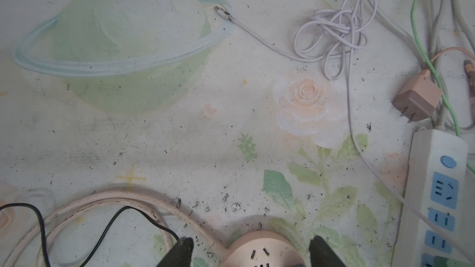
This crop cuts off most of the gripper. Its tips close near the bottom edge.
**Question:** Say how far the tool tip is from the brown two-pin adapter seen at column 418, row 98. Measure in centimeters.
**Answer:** 29.2cm.

